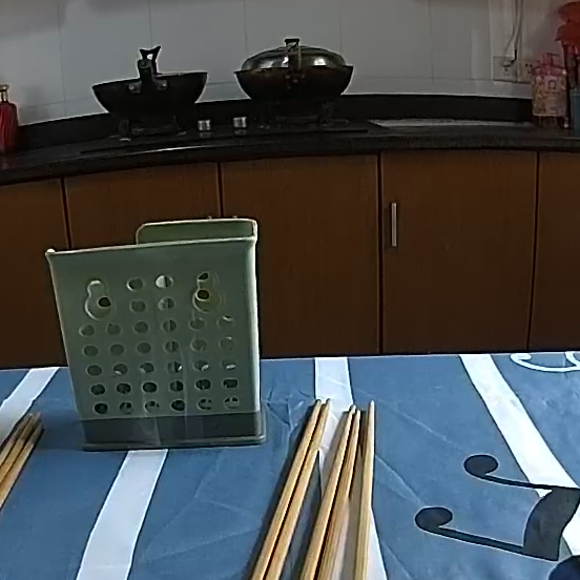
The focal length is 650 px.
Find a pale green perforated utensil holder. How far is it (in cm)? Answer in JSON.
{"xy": [160, 312], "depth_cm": 41.4}
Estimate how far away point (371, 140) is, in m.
1.490
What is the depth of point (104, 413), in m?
0.447
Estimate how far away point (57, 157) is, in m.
1.581
